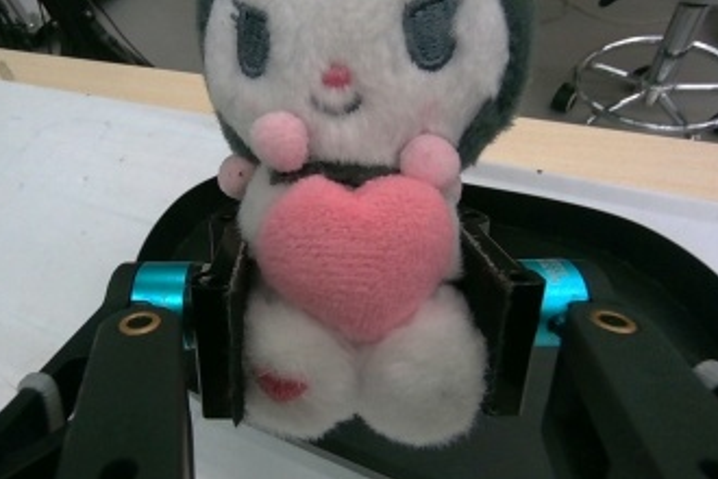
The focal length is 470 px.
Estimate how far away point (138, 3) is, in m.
2.107
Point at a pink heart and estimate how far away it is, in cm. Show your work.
Pixel: (353, 251)
Endpoints: (286, 194), (431, 290)
Apparent span = sqrt((431 - 286)**2 + (290 - 194)**2) = 174 px
Real span ~ 2.9 cm
Depth = focal length * real span / apparent span = 470 * 2.9 / 174 = 7.8 cm
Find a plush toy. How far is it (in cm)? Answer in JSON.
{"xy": [357, 168], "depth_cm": 8.1}
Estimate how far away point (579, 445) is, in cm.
6.7
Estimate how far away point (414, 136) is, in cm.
7.8
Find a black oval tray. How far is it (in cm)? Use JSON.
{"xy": [638, 258], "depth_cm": 23.8}
